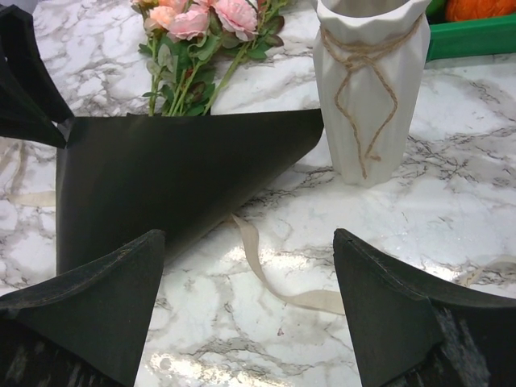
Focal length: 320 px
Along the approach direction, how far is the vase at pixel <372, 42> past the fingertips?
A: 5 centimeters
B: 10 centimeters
B: 10 centimeters
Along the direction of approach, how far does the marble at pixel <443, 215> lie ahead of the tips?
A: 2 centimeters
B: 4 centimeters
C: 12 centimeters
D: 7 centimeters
C: 12 centimeters
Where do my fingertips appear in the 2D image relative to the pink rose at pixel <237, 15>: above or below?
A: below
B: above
A: below
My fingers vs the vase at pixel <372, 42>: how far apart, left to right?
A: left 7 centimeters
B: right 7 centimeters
B: right 7 centimeters
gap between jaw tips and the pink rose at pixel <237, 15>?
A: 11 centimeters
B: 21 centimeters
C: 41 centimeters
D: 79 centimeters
C: 41 centimeters
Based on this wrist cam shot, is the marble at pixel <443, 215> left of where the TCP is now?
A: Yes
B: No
B: No
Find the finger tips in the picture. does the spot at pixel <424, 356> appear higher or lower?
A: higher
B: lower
B: lower
